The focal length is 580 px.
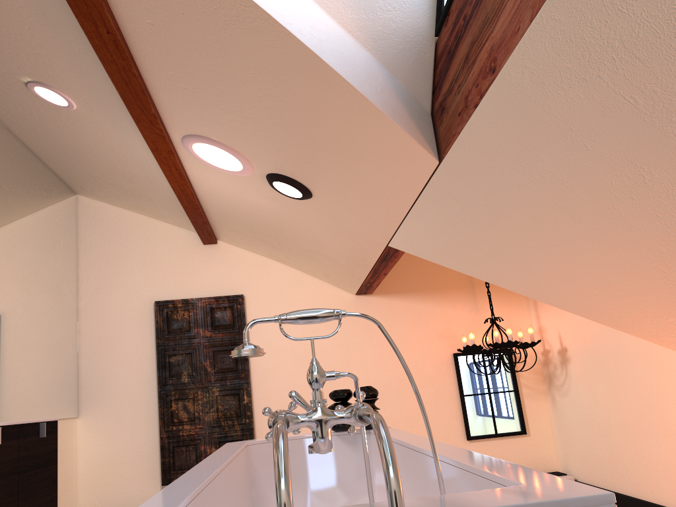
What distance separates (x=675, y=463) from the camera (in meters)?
3.00

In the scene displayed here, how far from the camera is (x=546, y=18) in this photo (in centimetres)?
119

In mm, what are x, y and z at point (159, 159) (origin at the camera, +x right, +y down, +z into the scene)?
(-877, -577, 2873)

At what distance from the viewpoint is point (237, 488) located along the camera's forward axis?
86.1 inches

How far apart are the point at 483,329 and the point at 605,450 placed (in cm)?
120

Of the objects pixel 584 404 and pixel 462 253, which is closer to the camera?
pixel 462 253

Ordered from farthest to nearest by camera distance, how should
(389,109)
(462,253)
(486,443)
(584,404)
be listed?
(486,443) → (584,404) → (462,253) → (389,109)

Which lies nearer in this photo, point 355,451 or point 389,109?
point 389,109

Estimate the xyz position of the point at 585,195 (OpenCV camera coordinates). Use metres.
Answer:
(0.63, -0.21, 1.49)

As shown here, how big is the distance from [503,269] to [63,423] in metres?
3.12

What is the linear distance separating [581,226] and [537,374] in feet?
10.2

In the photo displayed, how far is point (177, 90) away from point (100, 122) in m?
0.81

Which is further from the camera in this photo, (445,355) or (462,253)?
(445,355)

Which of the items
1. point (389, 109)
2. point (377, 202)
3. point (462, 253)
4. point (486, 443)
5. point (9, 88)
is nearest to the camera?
point (389, 109)

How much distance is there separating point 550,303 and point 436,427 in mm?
2447

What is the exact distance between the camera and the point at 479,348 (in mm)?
3924

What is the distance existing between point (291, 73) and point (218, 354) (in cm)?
277

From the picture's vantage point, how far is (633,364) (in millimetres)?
3263

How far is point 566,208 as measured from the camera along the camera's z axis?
1593 mm

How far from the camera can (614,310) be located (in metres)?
1.78

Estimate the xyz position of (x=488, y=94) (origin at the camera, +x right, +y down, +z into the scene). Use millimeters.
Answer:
(387, -470, 1502)

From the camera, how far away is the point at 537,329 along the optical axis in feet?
14.6

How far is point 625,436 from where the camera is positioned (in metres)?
3.42
